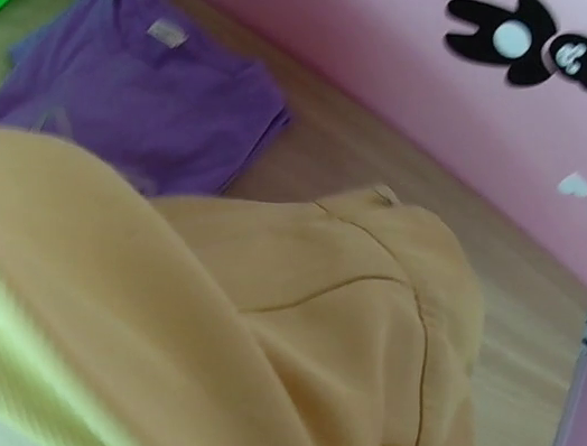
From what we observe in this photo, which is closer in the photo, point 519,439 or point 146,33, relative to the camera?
point 146,33

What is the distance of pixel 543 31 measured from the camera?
311 mm

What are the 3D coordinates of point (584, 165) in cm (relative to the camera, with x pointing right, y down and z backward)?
(27.8, -5.8, -39.0)

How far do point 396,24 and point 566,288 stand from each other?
386 millimetres

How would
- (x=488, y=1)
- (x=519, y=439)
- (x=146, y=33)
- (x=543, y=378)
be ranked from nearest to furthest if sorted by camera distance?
(x=488, y=1), (x=146, y=33), (x=519, y=439), (x=543, y=378)

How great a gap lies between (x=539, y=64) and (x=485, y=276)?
0.780ft

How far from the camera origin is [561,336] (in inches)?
19.46

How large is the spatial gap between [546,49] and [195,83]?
0.988ft

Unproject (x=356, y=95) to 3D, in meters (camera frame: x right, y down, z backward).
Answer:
(0.064, -0.133, -0.480)

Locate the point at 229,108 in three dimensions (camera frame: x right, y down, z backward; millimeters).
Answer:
(-59, -101, -407)

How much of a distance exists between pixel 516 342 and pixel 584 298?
0.146 m

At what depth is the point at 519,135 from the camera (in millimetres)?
409

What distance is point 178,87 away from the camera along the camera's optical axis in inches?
15.53

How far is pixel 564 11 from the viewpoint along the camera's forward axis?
0.286m

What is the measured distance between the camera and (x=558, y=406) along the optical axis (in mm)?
466

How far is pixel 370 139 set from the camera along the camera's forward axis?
47.6 centimetres

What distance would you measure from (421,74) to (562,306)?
13.19 inches

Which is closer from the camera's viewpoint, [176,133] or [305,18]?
[176,133]

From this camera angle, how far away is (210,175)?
0.385 metres

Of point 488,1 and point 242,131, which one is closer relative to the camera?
point 488,1

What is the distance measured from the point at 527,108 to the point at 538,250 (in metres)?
0.212

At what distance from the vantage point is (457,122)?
17.33 inches

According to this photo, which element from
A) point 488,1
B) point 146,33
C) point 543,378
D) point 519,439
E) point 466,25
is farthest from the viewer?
point 543,378
